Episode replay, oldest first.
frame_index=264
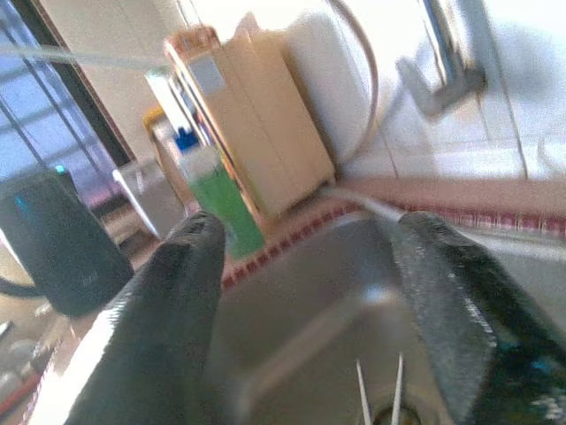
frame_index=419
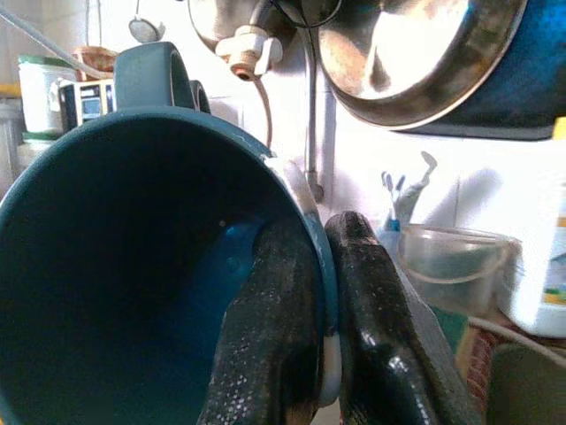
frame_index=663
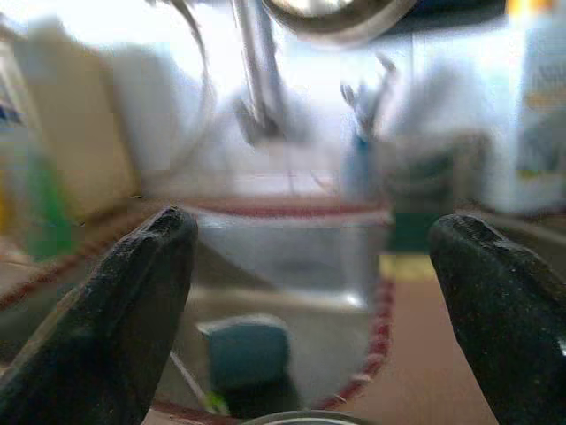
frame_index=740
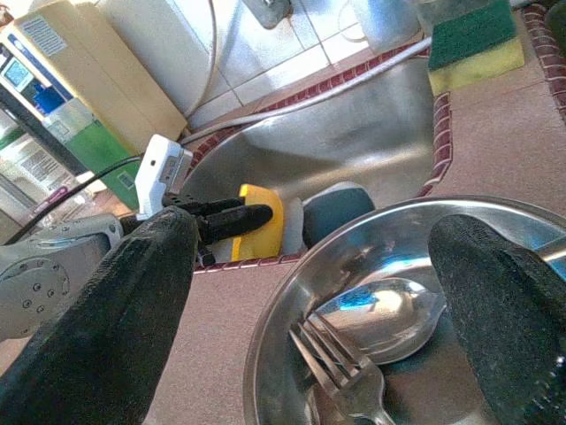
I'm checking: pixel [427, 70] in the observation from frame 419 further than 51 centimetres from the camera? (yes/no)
No.
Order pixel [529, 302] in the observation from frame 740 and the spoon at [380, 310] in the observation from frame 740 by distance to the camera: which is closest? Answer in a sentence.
Between pixel [529, 302] in the observation from frame 740 and the spoon at [380, 310] in the observation from frame 740, the lens is nearest to pixel [529, 302] in the observation from frame 740.
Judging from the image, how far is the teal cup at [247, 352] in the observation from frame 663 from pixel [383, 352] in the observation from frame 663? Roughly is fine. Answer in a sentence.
The real-world distance between the teal cup at [247, 352] in the observation from frame 663 and pixel [383, 352] in the observation from frame 663 is approximately 20 centimetres.
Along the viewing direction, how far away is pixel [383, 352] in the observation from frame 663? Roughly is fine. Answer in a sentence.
The distance between the lens and pixel [383, 352] in the observation from frame 663 is 24 centimetres.
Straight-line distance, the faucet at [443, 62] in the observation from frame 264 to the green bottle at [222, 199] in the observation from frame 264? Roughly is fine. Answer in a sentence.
The direct distance between the faucet at [443, 62] in the observation from frame 264 and the green bottle at [222, 199] in the observation from frame 264 works out to 31 centimetres.
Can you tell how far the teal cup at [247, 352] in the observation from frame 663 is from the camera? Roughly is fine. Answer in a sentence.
From where the picture was taken, the teal cup at [247, 352] in the observation from frame 663 is about 39 centimetres away.
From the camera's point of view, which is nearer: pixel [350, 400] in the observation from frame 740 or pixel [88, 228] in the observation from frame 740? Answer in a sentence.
In the depth comparison of pixel [350, 400] in the observation from frame 740 and pixel [88, 228] in the observation from frame 740, the closer one is pixel [350, 400] in the observation from frame 740.
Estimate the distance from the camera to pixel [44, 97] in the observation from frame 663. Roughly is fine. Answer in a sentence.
Seen from the camera, pixel [44, 97] in the observation from frame 663 lies at a depth of 49 centimetres.
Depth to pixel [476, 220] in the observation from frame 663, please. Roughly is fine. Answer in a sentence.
Pixel [476, 220] in the observation from frame 663 has a depth from the camera of 9 centimetres.
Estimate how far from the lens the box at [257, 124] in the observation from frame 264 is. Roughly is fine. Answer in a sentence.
The box at [257, 124] in the observation from frame 264 sits 54 centimetres from the camera.
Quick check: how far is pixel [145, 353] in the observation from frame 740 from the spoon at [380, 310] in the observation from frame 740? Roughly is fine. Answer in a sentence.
As the crow flies, pixel [145, 353] in the observation from frame 740 to the spoon at [380, 310] in the observation from frame 740 is 12 centimetres.
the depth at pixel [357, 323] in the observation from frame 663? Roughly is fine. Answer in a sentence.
The estimated depth of pixel [357, 323] in the observation from frame 663 from the camera is 47 centimetres.
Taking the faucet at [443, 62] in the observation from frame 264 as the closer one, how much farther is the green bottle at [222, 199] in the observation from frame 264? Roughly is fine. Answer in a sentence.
The distance from the camera to the green bottle at [222, 199] in the observation from frame 264 minus the distance to the faucet at [443, 62] in the observation from frame 264 comes out to 17 centimetres.
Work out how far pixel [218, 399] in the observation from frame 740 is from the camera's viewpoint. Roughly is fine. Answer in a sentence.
The estimated depth of pixel [218, 399] in the observation from frame 740 from the camera is 19 centimetres.
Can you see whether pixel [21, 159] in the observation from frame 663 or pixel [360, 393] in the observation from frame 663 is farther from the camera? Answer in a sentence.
Of the two, pixel [21, 159] in the observation from frame 663 and pixel [360, 393] in the observation from frame 663, the farther is pixel [21, 159] in the observation from frame 663.
